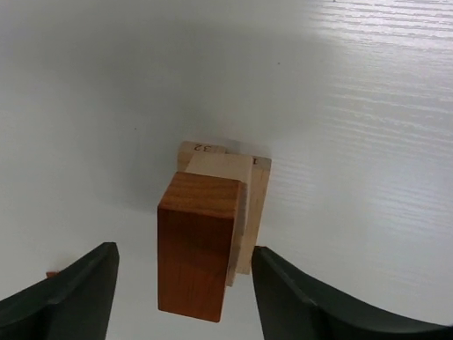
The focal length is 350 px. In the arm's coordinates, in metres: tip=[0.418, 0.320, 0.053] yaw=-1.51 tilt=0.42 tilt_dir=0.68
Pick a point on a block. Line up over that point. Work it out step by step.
Block: at (198, 205)
Where the gripper would land: (182, 251)
Gap right in the picture ≈ 0.008 m
Gap up in the picture ≈ 0.026 m
Picture right, in the arm's axes = (cos(yaw), sin(yaw)) = (cos(-1.51), sin(-1.51)) = (0.061, -0.998)
Picture up, in the arm's axes = (-sin(yaw), cos(yaw)) = (0.998, 0.061)
Move = gap right * picture right + gap up * picture up = 0.008 * (0.061, -0.998) + 0.026 * (0.998, 0.061) = (0.026, -0.006) m
Target = tip + move = (0.418, 0.320) + (0.026, -0.006) = (0.444, 0.314) m
Distance to move = sqrt(0.026^2 + (-0.006)^2) = 0.027 m
Lined up before moving (within 0.02 m)? 0.027 >= 0.02, so no
